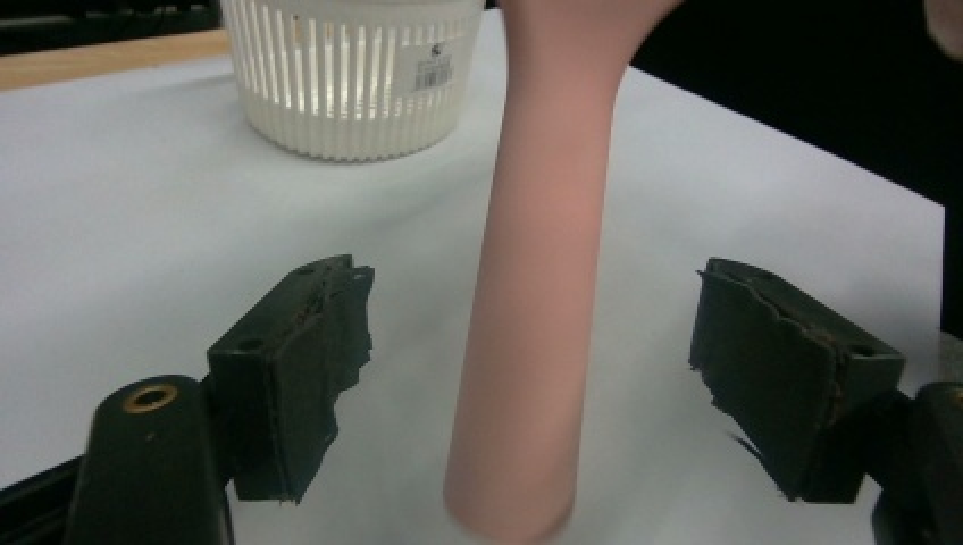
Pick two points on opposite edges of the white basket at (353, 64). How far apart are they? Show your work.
True size ≈ 13.5 cm
Edge pixels: (237, 80), (464, 80)
Size in pixels = 464 − 237 = 227 px
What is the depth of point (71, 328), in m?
0.189
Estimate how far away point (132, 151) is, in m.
0.276
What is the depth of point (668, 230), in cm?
31.6
